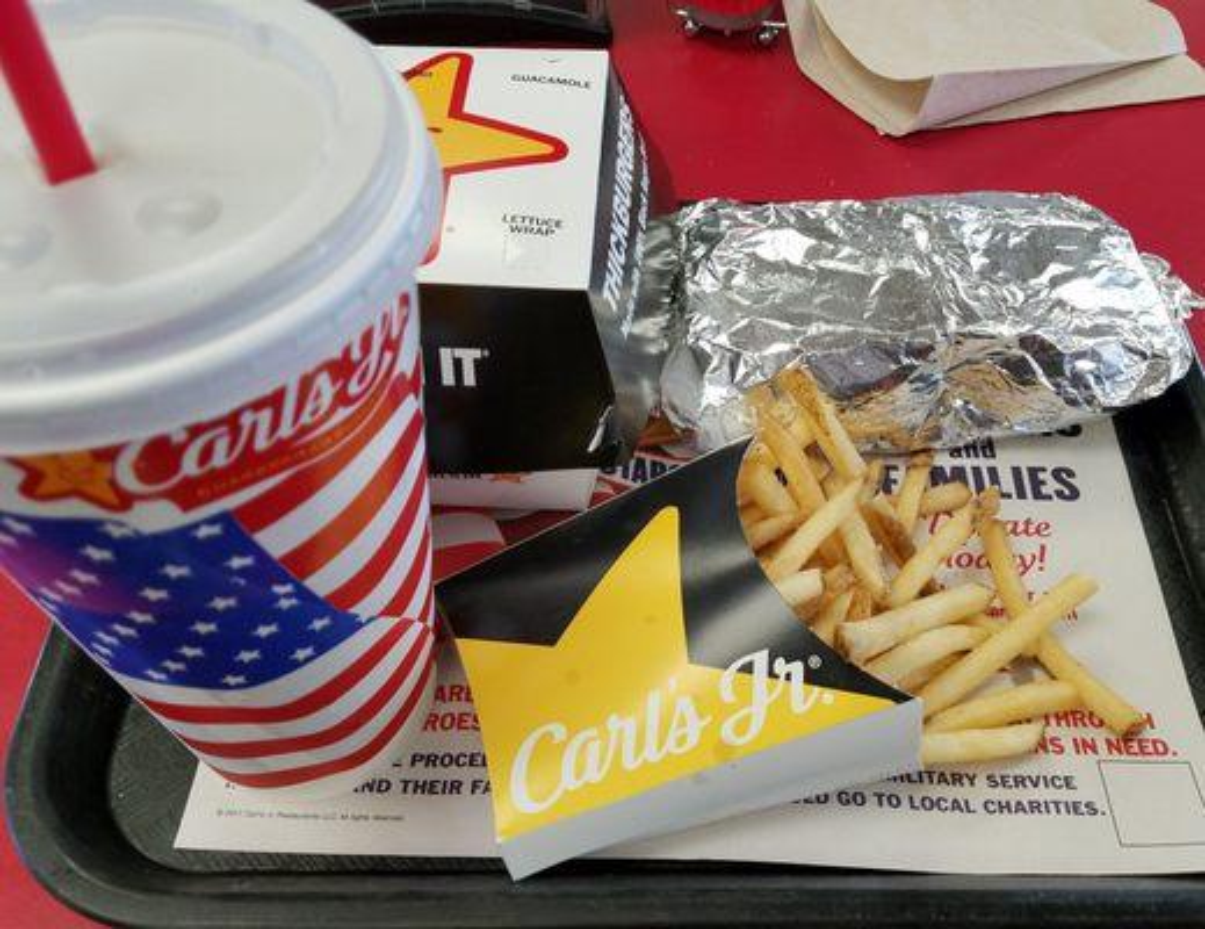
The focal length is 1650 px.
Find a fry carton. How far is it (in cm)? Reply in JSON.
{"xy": [658, 677], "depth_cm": 43.9}
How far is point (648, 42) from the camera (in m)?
0.690
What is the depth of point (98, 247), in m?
0.323
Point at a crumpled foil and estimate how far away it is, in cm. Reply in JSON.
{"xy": [922, 314], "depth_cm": 51.3}
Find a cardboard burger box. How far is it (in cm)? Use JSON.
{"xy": [535, 261], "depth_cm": 46.0}
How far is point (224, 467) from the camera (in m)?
0.328
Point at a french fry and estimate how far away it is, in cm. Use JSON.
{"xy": [1050, 642], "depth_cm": 46.8}
